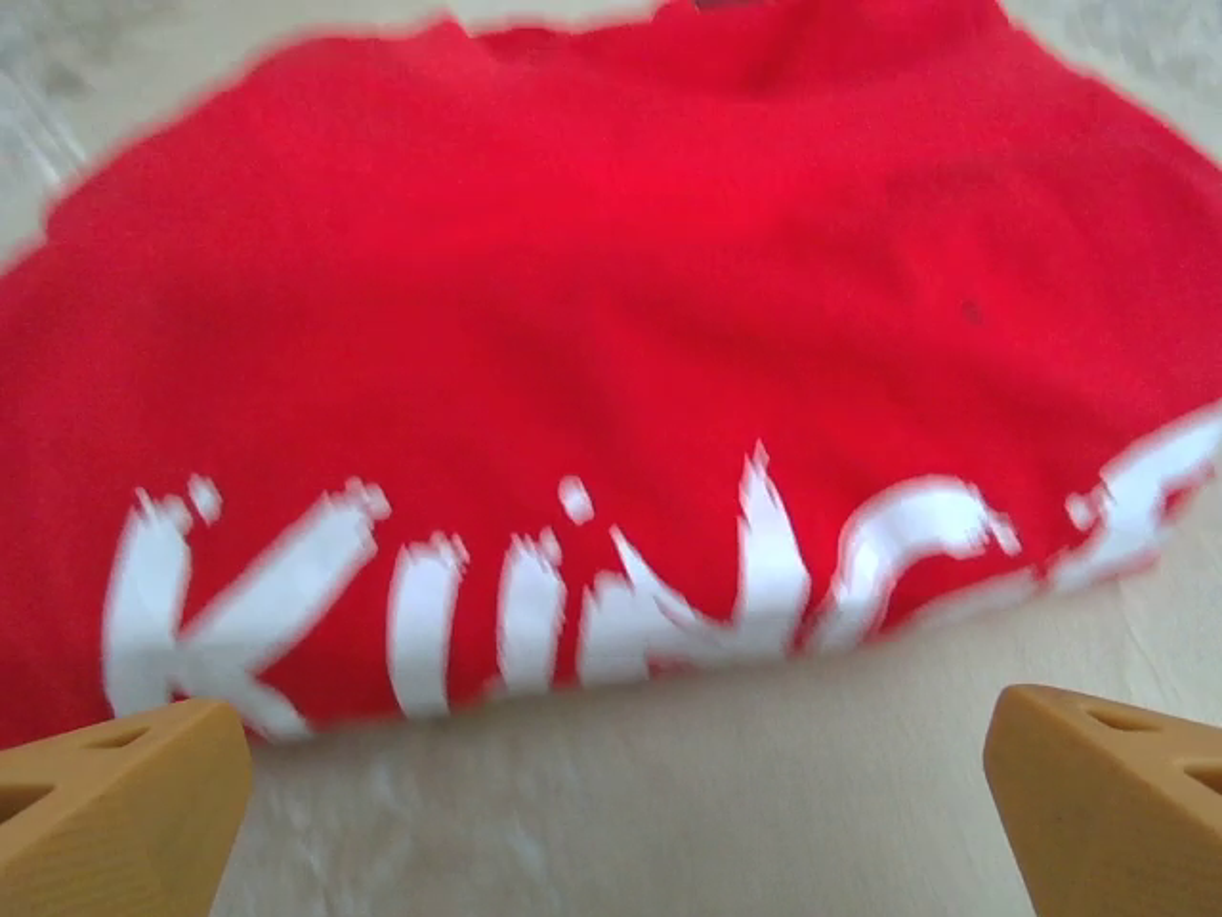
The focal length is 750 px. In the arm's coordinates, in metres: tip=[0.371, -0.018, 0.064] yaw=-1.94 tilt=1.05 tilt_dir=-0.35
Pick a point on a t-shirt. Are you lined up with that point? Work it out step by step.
T-shirt: pixel (611, 289)
Spot straight below the gripper: (617, 793)
Gap right in the image: about 0.000 m
Gap up in the image: about 0.076 m
Image right, in the arm's axes = (cos(yaw), sin(yaw)) = (cos(-1.94), sin(-1.94)) = (-0.361, -0.933)
Image up, in the arm's axes = (-sin(yaw), cos(yaw)) = (0.933, -0.361)
Move = gap right * image right + gap up * image up = 0.000 * (-0.361, -0.933) + 0.076 * (0.933, -0.361) = (0.071, -0.027) m
Goal = tip + move = (0.371, -0.018) + (0.071, -0.027) = (0.442, -0.045) m
Distance to move = sqrt(0.071^2 + (-0.027)^2) = 0.076 m
Lined up (within 0.02 m)? 0.076 >= 0.02, so no
